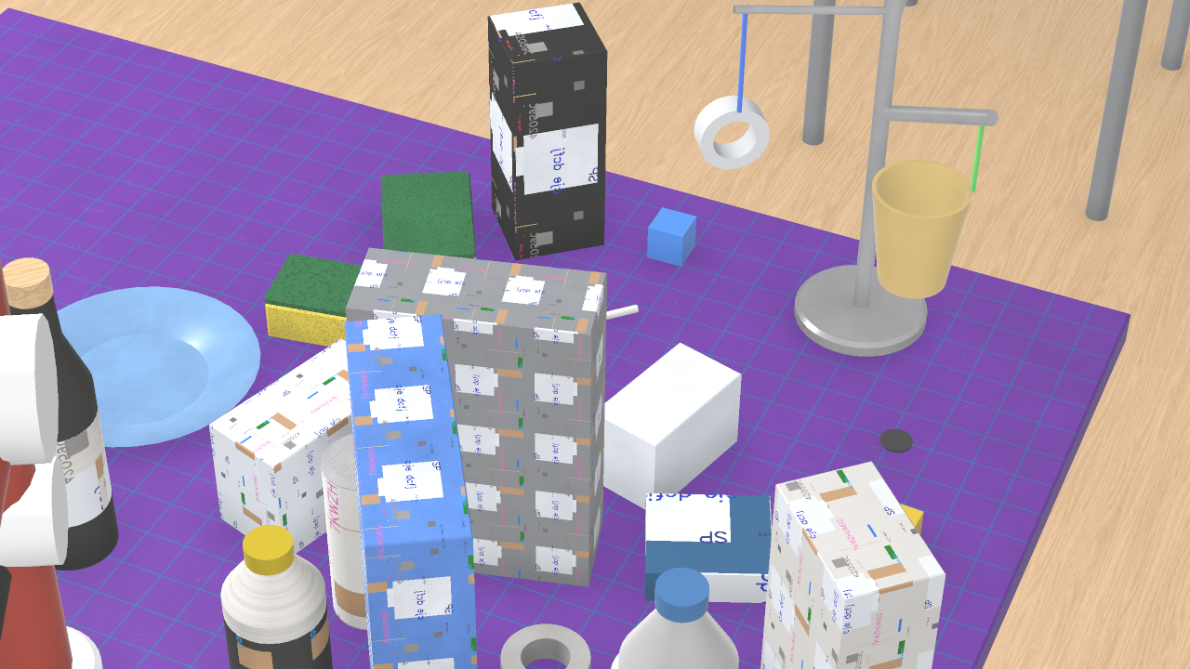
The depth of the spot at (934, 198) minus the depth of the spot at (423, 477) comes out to forty-two centimetres.
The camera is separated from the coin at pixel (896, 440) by one hundred sixty-seven centimetres.
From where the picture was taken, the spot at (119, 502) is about one hundred sixty-two centimetres away.
